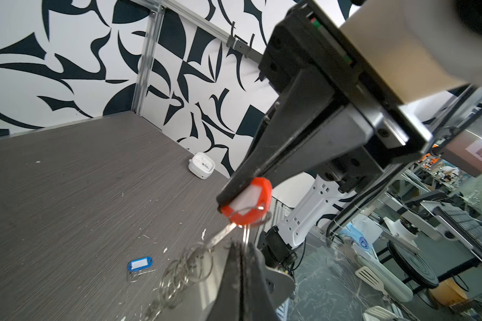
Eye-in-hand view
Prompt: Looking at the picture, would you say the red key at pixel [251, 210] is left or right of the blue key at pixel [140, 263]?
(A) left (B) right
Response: B

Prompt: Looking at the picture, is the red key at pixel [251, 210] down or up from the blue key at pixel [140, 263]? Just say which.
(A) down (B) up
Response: B

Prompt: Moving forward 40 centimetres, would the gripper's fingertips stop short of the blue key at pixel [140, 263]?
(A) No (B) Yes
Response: A

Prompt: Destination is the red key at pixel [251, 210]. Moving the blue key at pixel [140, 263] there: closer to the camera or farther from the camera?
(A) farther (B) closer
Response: B

